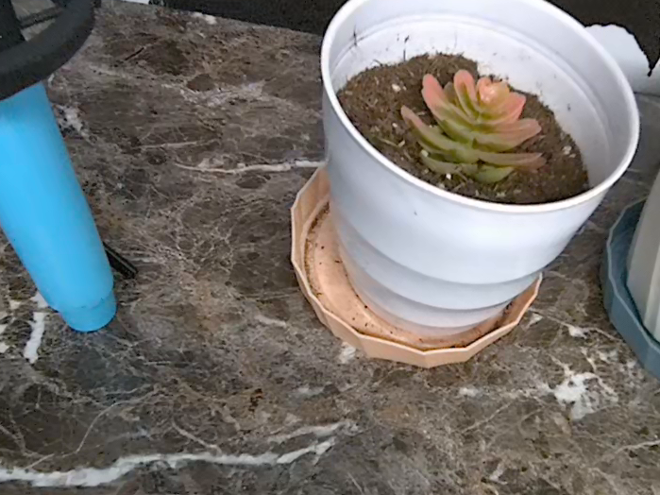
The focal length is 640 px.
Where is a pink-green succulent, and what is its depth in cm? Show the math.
Location: (482, 132)
Edges: (417, 135), (528, 118)
Size in the image = √((528 - 417)² + (135 - 118)²) = 112 px
True size ≈ 5.1 cm
Depth = focal length × true size / size in the image = 640 × 5.1 / 112 = 29.1 cm
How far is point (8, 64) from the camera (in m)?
0.16
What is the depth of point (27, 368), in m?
0.29
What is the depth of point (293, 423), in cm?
29.2
